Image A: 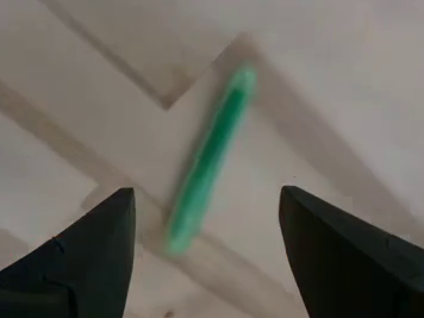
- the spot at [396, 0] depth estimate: 15.9cm
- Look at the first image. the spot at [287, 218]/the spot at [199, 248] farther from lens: the spot at [199, 248]
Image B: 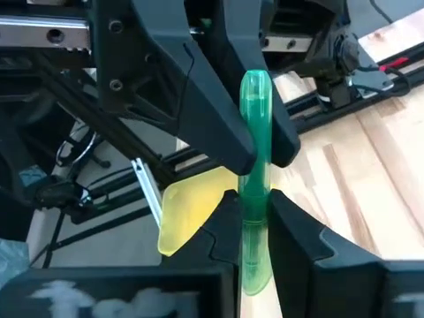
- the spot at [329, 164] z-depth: 44.6cm
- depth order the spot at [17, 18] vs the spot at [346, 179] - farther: the spot at [346, 179]
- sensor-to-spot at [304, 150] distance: 48.7cm
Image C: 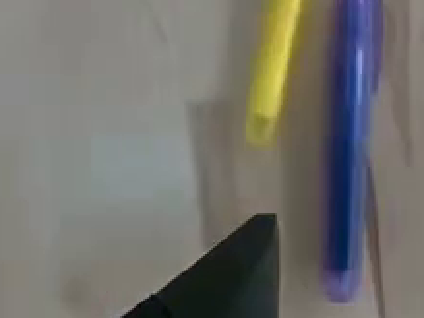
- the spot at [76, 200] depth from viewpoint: 17.4cm
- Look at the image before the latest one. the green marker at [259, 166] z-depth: 9.4cm
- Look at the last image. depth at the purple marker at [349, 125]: 16.3cm
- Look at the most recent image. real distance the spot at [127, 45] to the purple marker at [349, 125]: 6.3cm
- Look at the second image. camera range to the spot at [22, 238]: 226.9cm
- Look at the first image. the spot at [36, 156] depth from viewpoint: 15.5cm
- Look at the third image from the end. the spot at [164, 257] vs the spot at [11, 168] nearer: the spot at [11, 168]
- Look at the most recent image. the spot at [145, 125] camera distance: 17.3cm
